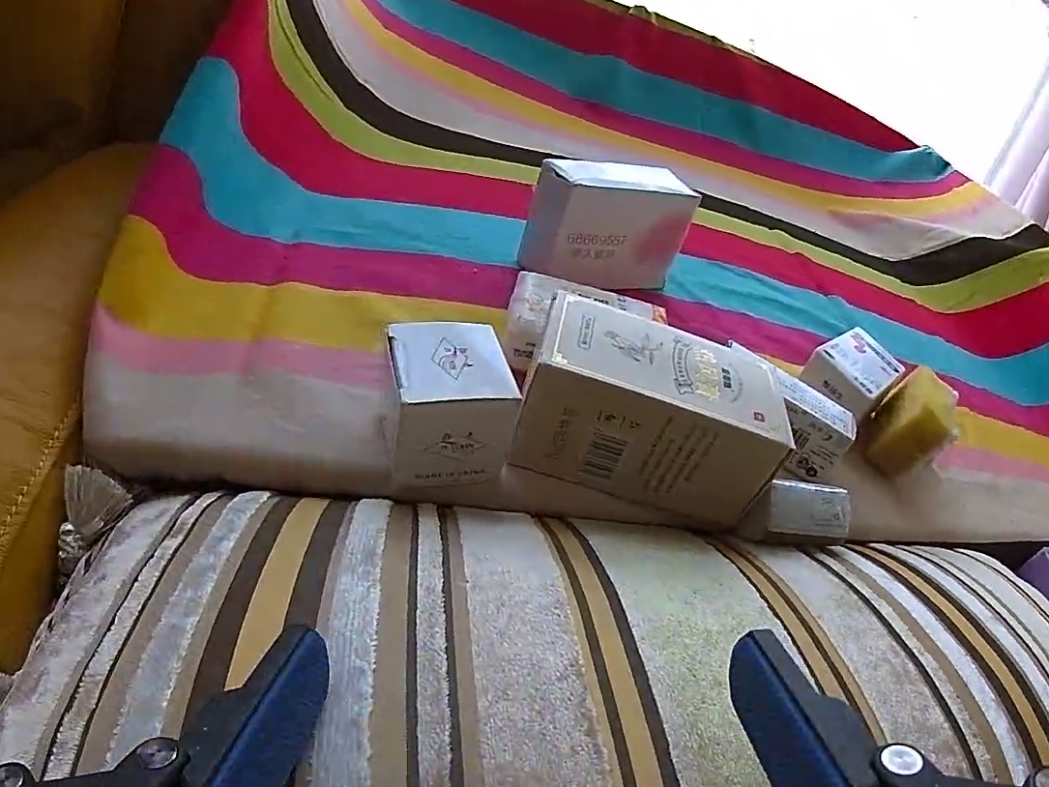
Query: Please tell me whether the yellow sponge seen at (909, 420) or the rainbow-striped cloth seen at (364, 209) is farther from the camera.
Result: It would be the rainbow-striped cloth.
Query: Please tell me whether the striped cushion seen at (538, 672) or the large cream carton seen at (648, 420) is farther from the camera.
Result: It would be the large cream carton.
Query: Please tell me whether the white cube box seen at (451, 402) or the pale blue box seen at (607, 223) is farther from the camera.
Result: It would be the pale blue box.
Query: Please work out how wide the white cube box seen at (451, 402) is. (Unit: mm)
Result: It's about 39 millimetres across.
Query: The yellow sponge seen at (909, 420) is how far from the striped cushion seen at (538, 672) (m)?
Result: Roughly 0.242 metres.
